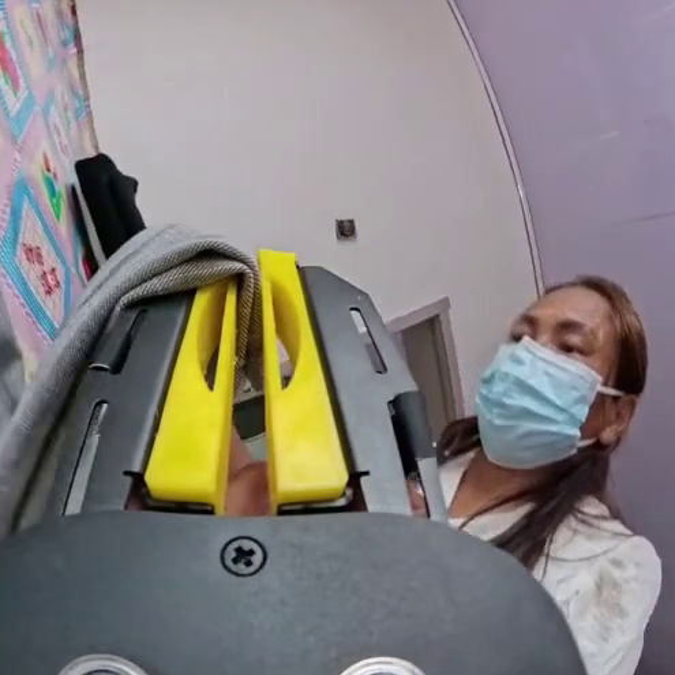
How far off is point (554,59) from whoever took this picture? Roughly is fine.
About 1.5 metres

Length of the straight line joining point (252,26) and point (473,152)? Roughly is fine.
About 1.4 metres

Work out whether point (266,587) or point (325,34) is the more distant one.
Point (325,34)

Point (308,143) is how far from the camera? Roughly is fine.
About 1.5 metres

